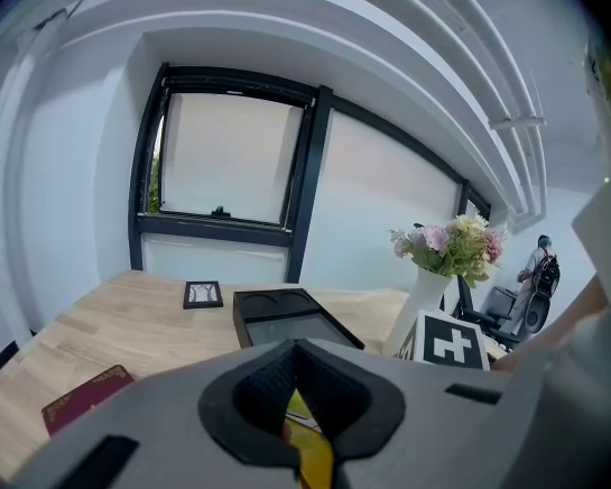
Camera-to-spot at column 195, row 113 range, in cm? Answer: It's 73.2 cm away.
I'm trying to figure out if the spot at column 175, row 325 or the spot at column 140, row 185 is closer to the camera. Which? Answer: It looks like the spot at column 175, row 325 is nearer.
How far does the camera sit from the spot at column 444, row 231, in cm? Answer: Maybe 28.3 cm.
